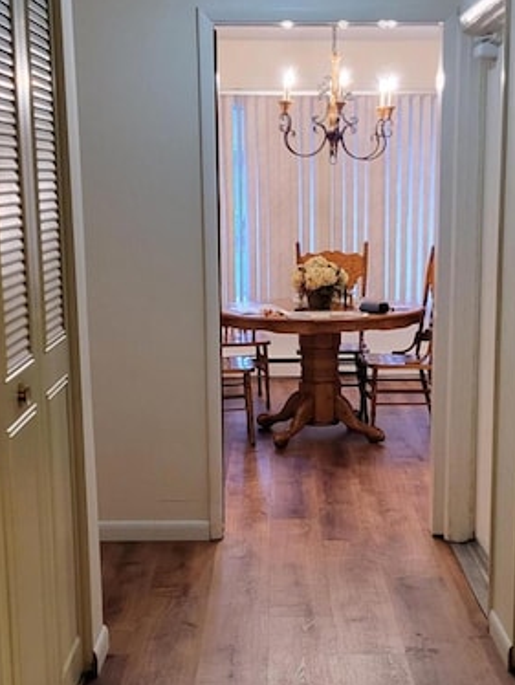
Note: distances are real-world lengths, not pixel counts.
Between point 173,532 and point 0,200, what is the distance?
2513 millimetres

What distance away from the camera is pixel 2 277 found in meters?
2.48

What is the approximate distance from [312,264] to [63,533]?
11.5 feet

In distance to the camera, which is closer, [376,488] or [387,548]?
[387,548]

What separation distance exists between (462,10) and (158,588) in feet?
8.04

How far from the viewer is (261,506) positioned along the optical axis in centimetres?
521

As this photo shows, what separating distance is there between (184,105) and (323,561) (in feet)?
6.12

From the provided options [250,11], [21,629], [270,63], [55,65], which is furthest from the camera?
[270,63]

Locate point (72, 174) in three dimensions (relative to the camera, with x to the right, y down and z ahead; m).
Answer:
(-0.52, -0.46, 3.29)

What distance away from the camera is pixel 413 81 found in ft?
26.6

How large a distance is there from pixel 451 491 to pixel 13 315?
257 cm

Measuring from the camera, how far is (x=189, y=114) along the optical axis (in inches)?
181

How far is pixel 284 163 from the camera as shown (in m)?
8.10

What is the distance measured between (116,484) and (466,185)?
1.87 meters

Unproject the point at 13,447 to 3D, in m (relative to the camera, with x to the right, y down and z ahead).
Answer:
(-0.53, 0.23, 2.51)

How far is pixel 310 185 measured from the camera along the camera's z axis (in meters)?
8.11

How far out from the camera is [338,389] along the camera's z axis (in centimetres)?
654

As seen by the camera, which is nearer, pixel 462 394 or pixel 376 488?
pixel 462 394

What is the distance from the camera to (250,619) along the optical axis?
386cm

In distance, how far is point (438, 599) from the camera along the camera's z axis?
4015mm

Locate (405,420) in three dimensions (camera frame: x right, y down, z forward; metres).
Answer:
(0.91, 0.48, 6.97)

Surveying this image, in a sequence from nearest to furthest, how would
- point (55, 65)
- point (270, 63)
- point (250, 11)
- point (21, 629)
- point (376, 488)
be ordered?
point (21, 629) → point (55, 65) → point (250, 11) → point (376, 488) → point (270, 63)

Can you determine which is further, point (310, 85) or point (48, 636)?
point (310, 85)
